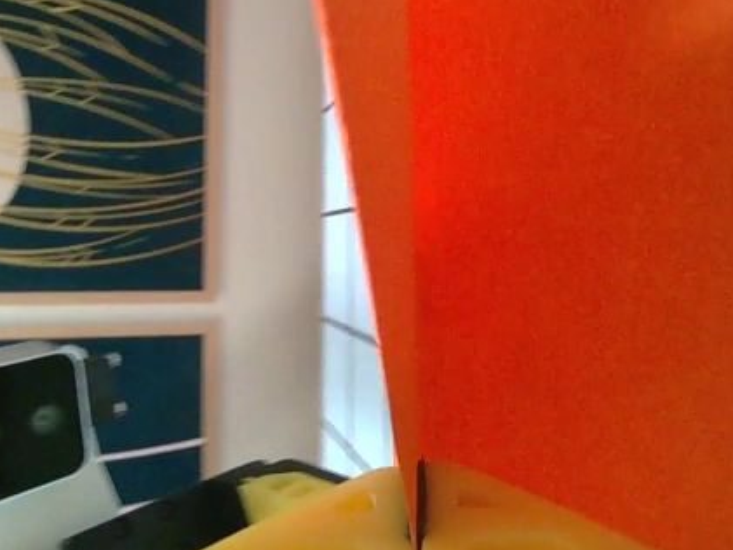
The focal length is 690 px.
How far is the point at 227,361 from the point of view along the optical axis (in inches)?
27.38

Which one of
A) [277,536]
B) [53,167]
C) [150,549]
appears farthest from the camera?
[53,167]

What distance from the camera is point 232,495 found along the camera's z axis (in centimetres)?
24.5

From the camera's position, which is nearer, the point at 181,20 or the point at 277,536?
the point at 277,536

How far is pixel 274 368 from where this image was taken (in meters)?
0.70

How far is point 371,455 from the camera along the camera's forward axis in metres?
0.52

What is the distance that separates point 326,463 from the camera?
674mm

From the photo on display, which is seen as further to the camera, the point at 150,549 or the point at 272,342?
the point at 272,342

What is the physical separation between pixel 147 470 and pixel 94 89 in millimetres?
371

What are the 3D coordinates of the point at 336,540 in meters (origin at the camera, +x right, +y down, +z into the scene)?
(-0.003, 0.028, 0.072)

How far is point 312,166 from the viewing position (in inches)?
27.56

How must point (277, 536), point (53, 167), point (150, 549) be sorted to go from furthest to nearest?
point (53, 167) > point (150, 549) > point (277, 536)

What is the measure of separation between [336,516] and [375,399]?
0.44m

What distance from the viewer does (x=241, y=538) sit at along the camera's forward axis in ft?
0.24

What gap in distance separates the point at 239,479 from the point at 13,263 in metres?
0.50

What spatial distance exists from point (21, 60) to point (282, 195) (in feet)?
0.89

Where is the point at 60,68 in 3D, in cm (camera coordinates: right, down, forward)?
(-28.8, -19.5, 65.5)

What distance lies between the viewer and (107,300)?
672 mm

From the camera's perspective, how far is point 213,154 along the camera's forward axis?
689mm

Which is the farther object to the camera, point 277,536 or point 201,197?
point 201,197

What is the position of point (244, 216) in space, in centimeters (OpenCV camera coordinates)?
(-12.1, -5.9, 69.5)

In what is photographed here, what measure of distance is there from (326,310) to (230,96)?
235mm

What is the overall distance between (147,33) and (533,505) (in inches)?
27.14
